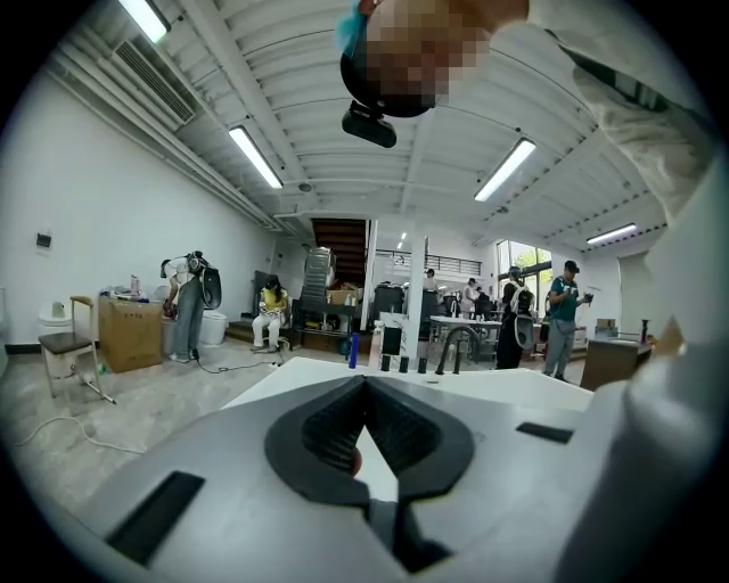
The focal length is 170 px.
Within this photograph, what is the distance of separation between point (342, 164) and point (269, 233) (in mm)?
3011

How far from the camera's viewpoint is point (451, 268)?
5.099 m

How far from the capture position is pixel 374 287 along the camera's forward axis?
4.539m

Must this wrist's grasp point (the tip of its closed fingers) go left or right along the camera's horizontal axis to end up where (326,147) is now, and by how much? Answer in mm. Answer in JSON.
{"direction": "left", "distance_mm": 479}

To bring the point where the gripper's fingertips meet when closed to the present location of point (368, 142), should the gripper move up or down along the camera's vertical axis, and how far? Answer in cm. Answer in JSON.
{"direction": "up", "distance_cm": 194.4}

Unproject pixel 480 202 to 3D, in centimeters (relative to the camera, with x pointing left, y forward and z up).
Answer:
(-217.7, 258.5, 163.5)

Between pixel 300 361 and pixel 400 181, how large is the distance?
8.501 feet

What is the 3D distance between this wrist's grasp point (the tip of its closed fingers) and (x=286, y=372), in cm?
76.8

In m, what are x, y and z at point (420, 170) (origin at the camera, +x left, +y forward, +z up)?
(-0.878, 2.164, 1.789)

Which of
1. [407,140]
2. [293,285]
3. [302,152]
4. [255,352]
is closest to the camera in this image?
[407,140]

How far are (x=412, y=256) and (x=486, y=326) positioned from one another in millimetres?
1952

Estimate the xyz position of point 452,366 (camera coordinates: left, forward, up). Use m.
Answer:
(-1.531, 2.555, -1.263)

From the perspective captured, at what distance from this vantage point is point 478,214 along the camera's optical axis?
117.39 inches

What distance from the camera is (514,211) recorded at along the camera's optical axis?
7.425ft

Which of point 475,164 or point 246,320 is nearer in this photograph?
point 475,164

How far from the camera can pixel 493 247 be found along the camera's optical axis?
4.945 metres

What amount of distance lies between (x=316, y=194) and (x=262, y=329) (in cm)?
265.7

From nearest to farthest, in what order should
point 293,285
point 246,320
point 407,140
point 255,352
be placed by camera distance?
point 407,140 → point 255,352 → point 246,320 → point 293,285

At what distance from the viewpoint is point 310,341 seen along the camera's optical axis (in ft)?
9.911

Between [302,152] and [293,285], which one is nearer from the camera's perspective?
[302,152]

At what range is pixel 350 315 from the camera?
2.814m

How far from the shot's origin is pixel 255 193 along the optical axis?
2858 millimetres

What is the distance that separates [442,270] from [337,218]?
3593mm

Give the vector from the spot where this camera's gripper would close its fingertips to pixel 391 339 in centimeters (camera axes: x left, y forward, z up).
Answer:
(-46.0, 251.2, -71.7)

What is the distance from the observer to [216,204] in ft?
7.839

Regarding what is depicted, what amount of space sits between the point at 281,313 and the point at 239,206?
2.321 metres

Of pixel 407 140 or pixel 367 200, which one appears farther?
pixel 367 200
